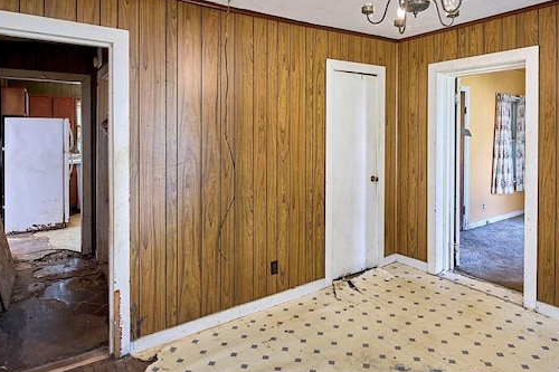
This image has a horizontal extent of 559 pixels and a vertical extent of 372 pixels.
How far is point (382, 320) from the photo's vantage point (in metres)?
3.05

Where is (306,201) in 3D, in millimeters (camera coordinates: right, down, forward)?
(255, 140, 3569)

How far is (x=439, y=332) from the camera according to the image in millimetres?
2819

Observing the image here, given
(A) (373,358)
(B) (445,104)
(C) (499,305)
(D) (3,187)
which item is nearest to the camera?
(A) (373,358)

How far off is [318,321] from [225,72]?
2.06 metres

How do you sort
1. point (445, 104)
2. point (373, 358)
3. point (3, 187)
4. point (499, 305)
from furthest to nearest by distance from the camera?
point (3, 187) → point (445, 104) → point (499, 305) → point (373, 358)

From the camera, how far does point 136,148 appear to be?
8.85 ft

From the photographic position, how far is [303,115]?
11.4ft

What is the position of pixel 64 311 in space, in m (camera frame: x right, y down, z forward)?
(-1.76, 1.03, 3.40)

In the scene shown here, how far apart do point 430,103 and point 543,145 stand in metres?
1.18

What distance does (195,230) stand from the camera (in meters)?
2.97

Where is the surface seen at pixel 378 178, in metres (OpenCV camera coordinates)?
(1.05, -0.08, 4.09)

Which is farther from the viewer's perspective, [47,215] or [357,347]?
[47,215]

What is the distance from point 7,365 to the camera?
8.57 ft

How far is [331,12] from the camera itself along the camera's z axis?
10.2ft

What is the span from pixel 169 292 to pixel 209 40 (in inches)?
73.0

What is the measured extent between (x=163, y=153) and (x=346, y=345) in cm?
183

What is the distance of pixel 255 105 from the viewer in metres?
3.19

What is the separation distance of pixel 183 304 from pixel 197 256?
1.16ft

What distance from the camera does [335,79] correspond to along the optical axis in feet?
12.1

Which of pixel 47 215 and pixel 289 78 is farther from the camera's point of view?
pixel 47 215

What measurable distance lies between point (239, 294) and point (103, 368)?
3.41ft

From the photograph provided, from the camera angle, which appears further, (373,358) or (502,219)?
(502,219)
